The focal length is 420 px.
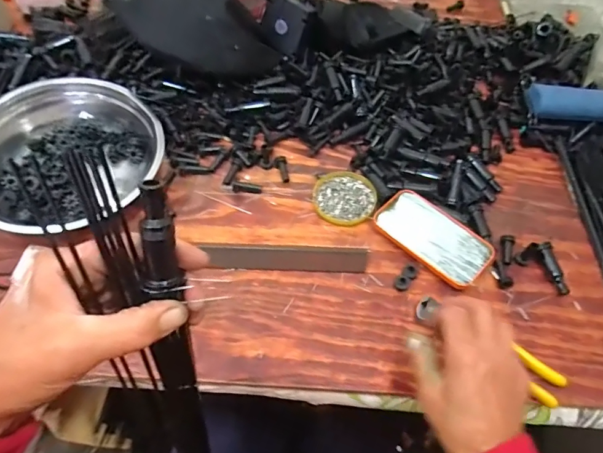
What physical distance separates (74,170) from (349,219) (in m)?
0.364

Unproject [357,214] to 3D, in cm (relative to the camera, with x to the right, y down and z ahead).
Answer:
(7.5, -1.6, 54.8)

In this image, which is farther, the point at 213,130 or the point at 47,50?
the point at 47,50

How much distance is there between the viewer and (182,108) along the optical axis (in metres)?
0.654

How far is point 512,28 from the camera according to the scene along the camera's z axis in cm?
77.9

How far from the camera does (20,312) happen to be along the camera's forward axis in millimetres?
233

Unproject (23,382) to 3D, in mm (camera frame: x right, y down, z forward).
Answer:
(-140, 79, 226)

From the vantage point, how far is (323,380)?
43.1 cm

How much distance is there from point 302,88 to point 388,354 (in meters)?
0.435

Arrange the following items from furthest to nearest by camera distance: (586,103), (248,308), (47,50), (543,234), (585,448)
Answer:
(585,448), (47,50), (586,103), (543,234), (248,308)

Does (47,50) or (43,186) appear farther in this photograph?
(47,50)

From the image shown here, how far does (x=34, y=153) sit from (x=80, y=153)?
0.051 meters

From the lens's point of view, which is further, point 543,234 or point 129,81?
point 129,81

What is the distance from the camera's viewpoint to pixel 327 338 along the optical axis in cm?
45.6

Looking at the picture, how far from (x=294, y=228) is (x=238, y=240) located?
0.071 m

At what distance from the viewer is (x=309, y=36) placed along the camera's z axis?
0.666m

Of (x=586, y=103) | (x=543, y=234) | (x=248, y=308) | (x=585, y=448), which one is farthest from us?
(x=585, y=448)

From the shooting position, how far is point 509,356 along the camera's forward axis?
341mm

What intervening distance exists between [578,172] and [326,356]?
18.31 inches

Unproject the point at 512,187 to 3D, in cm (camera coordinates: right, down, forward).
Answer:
(30.8, -5.7, 58.1)

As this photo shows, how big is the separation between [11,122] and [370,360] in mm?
532

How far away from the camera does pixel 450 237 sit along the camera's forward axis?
0.519 m

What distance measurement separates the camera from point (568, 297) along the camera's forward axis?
479mm
